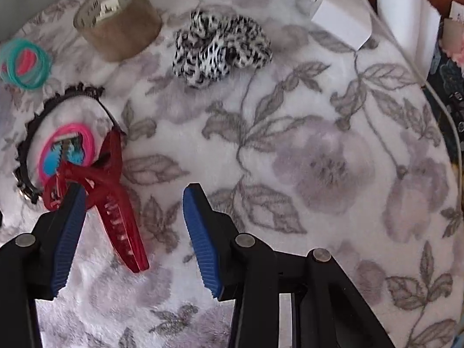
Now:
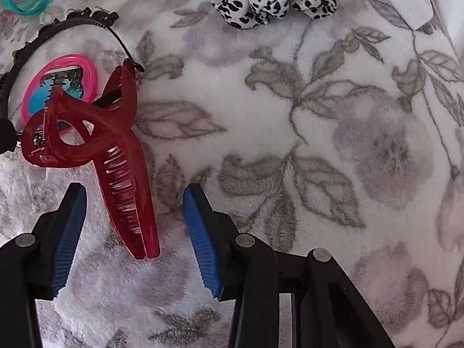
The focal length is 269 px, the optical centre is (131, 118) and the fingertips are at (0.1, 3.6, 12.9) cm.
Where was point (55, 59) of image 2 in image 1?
[60, 127]
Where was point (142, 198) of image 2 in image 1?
[133, 229]
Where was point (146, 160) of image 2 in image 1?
[133, 202]
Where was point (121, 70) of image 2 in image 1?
[110, 136]
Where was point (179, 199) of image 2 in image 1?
[160, 227]
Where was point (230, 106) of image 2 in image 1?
[191, 154]
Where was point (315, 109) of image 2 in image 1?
[257, 146]
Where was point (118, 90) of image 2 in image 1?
[108, 153]
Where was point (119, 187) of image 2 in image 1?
[116, 223]
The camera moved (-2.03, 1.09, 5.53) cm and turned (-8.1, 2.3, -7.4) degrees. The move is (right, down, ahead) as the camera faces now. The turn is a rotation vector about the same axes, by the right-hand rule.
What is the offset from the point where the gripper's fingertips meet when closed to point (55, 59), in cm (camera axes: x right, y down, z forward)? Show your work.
In image 1: (60, 127)
Lens distortion: too large to triangulate
Depth ≈ 21.9 cm
Right of the camera ≈ -6.5 cm
Down from the camera ≈ -5.0 cm
From the fingertips = (right, down, depth) − fingertips = (-6.5, -5.0, 21.9) − (0.1, 3.6, 12.9) = (-6.6, -8.6, 9.0) cm
Between the fingers? no
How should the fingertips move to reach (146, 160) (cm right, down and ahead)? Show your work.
In image 1: (133, 202)
Lens distortion: small
Without the rotation = (133, 202) rotated by (8.1, -2.3, 7.4) degrees = (114, 161)
Shift in x = 114 − 146 = -32 px
Pixels from centre = 114 − 131 = -17 px
Depth = (focal length × move right − pixels from centre × move ahead) ÷ shift = (269 × (-2.03) − (-17) × 5.53) ÷ (-32) = (-546.07 − (-94.01)) ÷ (-32) = -452.06 ÷ (-32) = 14.1 cm
Right of the camera = (x − centre x) × depth ÷ focal length = (146 − 131) × 14.1 ÷ 269 = 0.8 cm
Down from the camera = (y − centre y) × depth ÷ focal length = (160 − 118) × 14.1 ÷ 269 = 2.2 cm
From the fingertips = (right, down, depth) − fingertips = (0.8, 2.2, 14.1) − (0.1, 3.6, 12.9) = (0.7, -1.4, 1.2) cm
Between the fingers? maybe
